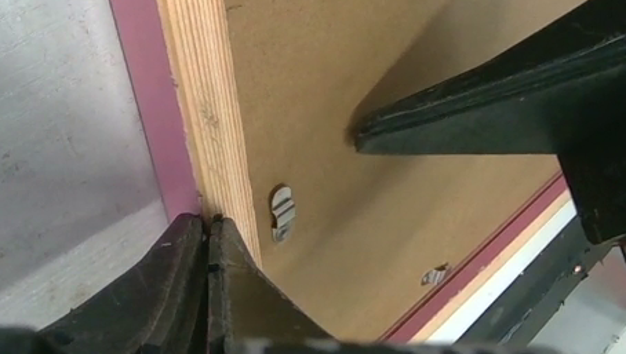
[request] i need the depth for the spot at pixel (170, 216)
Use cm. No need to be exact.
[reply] about 16 centimeters
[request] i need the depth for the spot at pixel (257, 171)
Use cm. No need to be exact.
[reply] about 17 centimeters
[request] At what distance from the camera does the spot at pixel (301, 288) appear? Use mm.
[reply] about 217 millimeters
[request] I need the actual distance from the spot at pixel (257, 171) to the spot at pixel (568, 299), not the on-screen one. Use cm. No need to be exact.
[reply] about 52 centimeters
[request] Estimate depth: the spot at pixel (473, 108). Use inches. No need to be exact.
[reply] about 7 inches
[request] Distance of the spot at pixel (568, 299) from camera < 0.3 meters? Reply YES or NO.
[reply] NO
